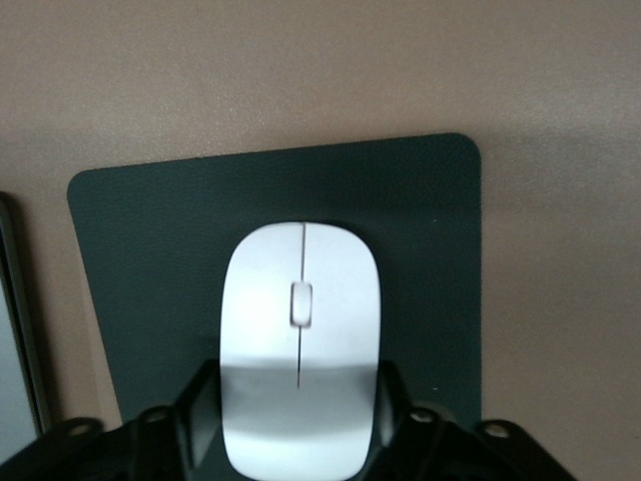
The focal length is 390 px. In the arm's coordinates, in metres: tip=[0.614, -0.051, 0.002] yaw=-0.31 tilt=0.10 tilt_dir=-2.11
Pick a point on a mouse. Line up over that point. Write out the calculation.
Mouse: at (301, 310)
Spot straight below the gripper: (299, 391)
Offset right in the picture ≈ 0.005 m
Offset up in the picture ≈ 0.045 m
Picture right, in the arm's axes = (cos(yaw), sin(yaw)) = (cos(-0.31), sin(-0.31)) = (0.952, -0.305)
Picture up, in the arm's axes = (-sin(yaw), cos(yaw)) = (0.305, 0.952)
Move = offset right × picture right + offset up × picture up = 0.005 × (0.952, -0.305) + 0.045 × (0.305, 0.952) = (0.018, 0.041) m
Target = tip + move = (0.614, -0.051) + (0.018, 0.041) = (0.632, -0.010) m
Length of the move = √(0.018² + 0.041²) = 0.045 m
Lined up before moving (within 0.02 m)? 0.045 ≥ 0.02, so no
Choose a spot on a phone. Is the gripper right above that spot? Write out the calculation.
Phone: at (25, 420)
Spot straight below the gripper: (299, 391)
Offset right in the picture ≈ -0.120 m
Offset up in the picture ≈ -0.012 m
Picture right, in the arm's axes = (cos(yaw), sin(yaw)) = (cos(-0.31), sin(-0.31)) = (0.952, -0.305)
Picture up, in the arm's axes = (-sin(yaw), cos(yaw)) = (0.305, 0.952)
Move = offset right × picture right + offset up × picture up = -0.120 × (0.952, -0.305) + (-0.012) × (0.305, 0.952) = (-0.118, 0.025) m
Target = tip + move = (0.614, -0.051) + (-0.118, 0.025) = (0.496, -0.026) m
Length of the move = √((-0.118)² + 0.025²) = 0.121 m
Lined up (within 0.02 m)? 0.121 ≥ 0.02, so no
